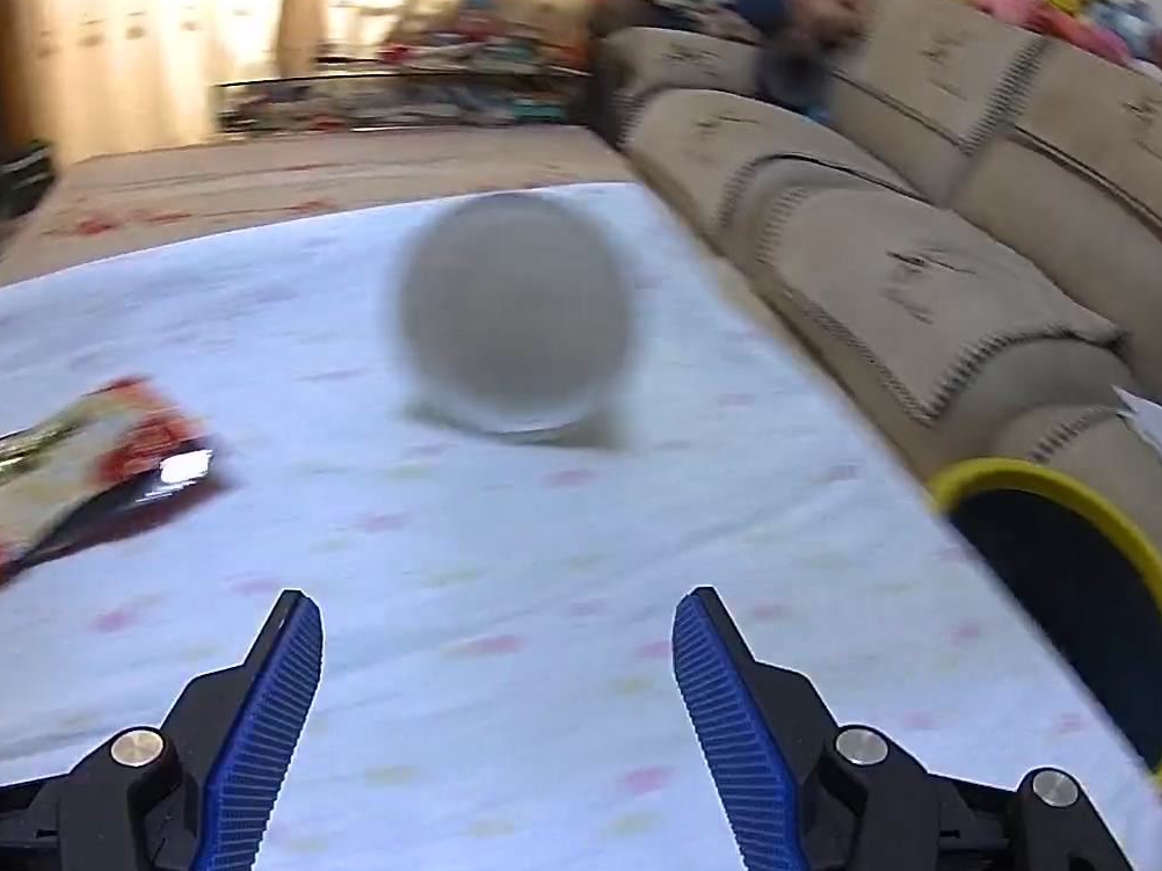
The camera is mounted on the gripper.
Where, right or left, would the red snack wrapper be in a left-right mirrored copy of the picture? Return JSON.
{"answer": "right"}
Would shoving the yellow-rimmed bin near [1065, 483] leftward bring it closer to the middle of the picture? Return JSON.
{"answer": "yes"}
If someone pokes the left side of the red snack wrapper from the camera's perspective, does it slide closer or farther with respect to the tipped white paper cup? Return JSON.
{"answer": "closer"}
